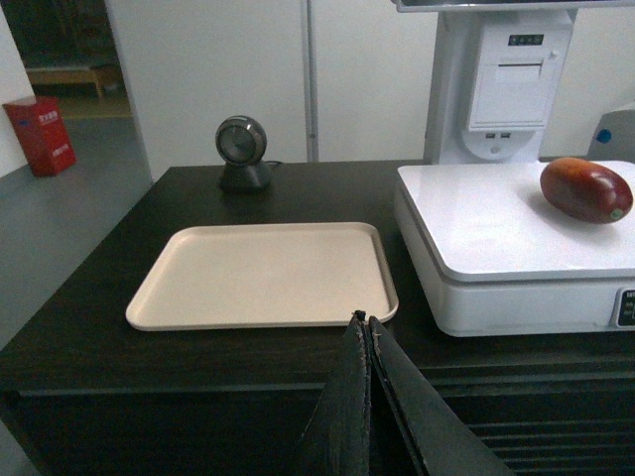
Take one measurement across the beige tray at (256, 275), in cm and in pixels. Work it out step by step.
True size ~ 30.2 cm
Endpoints: (145, 279), (389, 272)
Size in the image = sqrt((389 - 145)**2 + (279 - 272)**2) = 244 px
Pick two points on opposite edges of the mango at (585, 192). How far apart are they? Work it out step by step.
True size ~ 6.2 cm
Endpoints: (577, 218), (595, 163)
Size in the image = sqrt((595 - 577)**2 + (218 - 163)**2) = 58 px
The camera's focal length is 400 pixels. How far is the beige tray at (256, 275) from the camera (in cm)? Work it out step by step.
Depth = focal length * true size / size in the image = 400 * 30.2 / 244 = 49.5 cm
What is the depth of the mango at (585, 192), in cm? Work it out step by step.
Depth = focal length * true size / size in the image = 400 * 6.2 / 58 = 42.8 cm
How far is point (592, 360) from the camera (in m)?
0.373
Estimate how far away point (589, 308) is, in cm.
36.7
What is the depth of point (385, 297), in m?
0.458
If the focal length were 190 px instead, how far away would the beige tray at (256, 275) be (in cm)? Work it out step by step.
Depth = focal length * true size / size in the image = 190 * 30.2 / 244 = 23.5 cm
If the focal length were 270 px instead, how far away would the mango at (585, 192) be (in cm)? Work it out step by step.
Depth = focal length * true size / size in the image = 270 * 6.2 / 58 = 28.9 cm
